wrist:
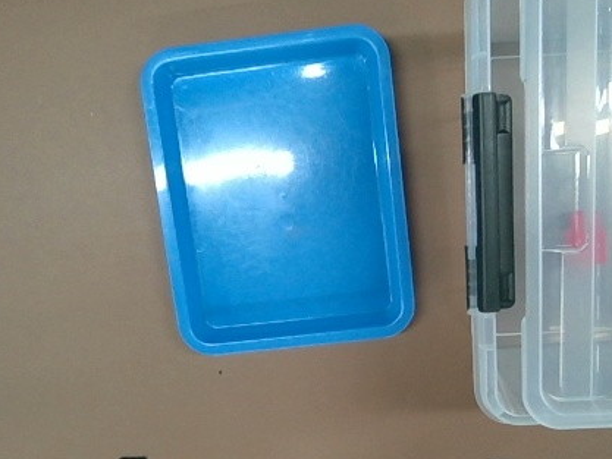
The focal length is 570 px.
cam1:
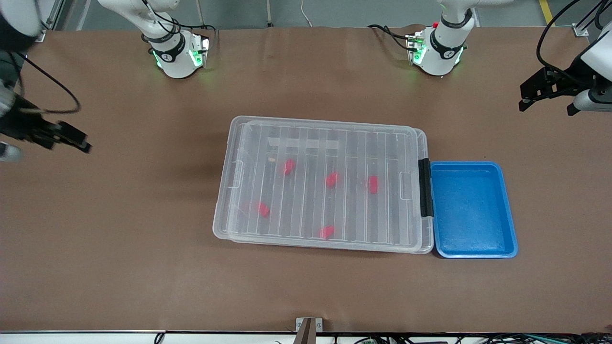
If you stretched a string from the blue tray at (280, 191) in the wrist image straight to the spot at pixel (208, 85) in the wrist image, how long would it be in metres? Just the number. 0.138
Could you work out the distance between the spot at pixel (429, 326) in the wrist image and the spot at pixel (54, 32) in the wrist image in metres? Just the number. 0.524
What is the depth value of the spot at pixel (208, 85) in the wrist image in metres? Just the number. 0.644
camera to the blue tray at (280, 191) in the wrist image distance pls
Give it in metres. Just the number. 0.645
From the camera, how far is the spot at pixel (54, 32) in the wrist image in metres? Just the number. 0.658
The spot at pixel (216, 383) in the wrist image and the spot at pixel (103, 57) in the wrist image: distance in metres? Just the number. 0.385
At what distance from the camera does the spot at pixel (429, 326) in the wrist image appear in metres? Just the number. 0.639
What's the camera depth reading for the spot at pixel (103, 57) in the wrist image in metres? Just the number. 0.655
